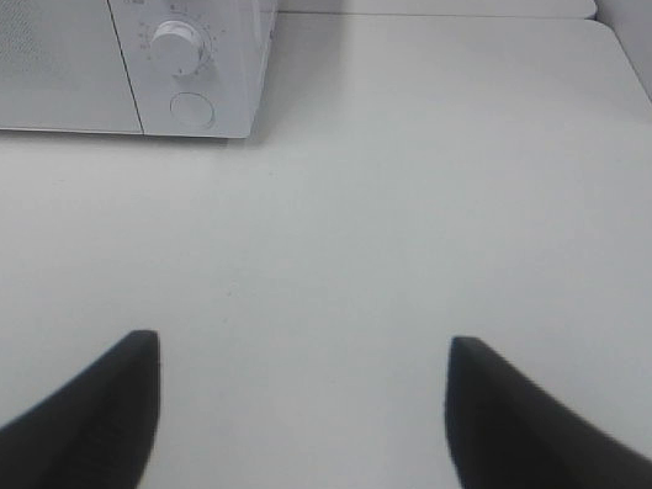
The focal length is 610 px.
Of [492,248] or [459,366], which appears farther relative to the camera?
[492,248]

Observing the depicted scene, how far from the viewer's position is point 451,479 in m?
0.361

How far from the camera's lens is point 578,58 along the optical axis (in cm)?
62.8

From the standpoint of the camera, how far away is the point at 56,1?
430 millimetres

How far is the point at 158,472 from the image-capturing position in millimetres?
362

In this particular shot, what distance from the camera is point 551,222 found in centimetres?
48.6

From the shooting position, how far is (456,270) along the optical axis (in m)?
0.456

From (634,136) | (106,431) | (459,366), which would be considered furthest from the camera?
(634,136)

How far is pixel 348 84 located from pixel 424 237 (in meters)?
0.204

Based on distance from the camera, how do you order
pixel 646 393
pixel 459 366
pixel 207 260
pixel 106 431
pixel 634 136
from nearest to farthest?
pixel 106 431, pixel 459 366, pixel 646 393, pixel 207 260, pixel 634 136

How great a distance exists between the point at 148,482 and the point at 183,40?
0.291m

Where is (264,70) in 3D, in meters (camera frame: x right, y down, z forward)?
(-0.058, -0.164, 0.572)

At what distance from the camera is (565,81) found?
604 millimetres

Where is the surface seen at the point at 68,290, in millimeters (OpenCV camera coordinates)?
(-185, 33, 442)

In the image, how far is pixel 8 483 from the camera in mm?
67

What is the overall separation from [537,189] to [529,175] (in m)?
0.016

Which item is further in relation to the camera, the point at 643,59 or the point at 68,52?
the point at 643,59

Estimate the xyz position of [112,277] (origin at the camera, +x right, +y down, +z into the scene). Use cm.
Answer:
(-15.6, 2.4, 45.0)

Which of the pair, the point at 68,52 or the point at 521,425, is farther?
the point at 68,52

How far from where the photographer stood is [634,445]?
1.233ft

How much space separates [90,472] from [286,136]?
0.484m

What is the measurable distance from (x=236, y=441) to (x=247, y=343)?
66 millimetres

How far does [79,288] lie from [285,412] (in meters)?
0.178
